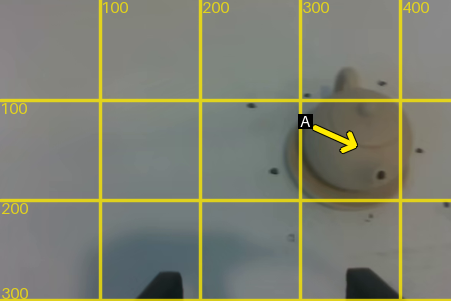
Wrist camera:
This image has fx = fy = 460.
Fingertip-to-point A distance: 246 mm.
